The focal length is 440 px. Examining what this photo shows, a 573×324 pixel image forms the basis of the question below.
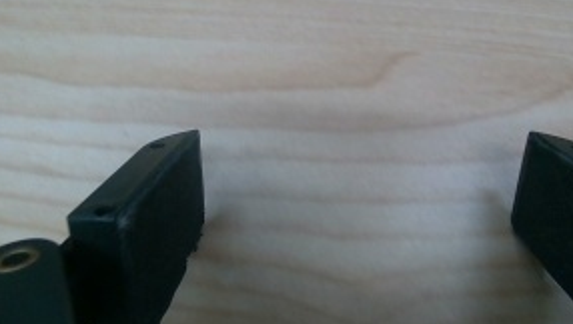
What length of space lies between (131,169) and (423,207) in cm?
6.8

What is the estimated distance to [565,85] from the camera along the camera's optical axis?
118mm

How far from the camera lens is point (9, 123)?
12.5cm

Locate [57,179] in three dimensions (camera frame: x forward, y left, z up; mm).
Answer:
(116, 59, -4)

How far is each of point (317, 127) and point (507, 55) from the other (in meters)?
0.062

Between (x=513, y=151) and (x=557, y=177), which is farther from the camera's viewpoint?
(x=513, y=151)

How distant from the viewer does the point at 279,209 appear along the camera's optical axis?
109 millimetres

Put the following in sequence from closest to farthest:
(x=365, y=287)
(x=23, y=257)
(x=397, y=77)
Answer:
(x=23, y=257), (x=365, y=287), (x=397, y=77)

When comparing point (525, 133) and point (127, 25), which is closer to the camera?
point (525, 133)

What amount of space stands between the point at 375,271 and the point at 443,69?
6.2cm

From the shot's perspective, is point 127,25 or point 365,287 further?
point 127,25

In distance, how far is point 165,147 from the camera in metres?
0.086

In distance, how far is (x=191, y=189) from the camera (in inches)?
3.44

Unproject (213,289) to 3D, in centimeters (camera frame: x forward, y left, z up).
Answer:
(10.2, 1.6, -2.9)

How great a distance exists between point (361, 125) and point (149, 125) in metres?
0.058

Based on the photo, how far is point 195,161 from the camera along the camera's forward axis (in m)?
0.090

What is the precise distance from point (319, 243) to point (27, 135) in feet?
0.278

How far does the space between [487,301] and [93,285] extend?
8.1cm

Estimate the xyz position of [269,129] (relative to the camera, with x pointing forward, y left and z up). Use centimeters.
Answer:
(11.8, 0.4, 0.9)

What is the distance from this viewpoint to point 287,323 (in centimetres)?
9.8

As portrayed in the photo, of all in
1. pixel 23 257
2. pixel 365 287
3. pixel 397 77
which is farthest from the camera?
pixel 397 77

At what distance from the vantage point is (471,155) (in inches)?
4.39

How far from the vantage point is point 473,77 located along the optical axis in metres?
0.121
